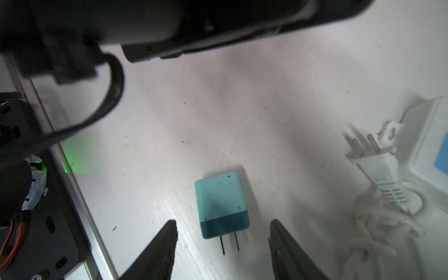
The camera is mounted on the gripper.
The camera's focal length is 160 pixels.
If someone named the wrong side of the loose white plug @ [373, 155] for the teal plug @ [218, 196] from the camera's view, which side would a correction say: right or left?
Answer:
left
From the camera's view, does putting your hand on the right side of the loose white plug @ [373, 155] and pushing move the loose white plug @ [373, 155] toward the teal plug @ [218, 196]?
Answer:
yes
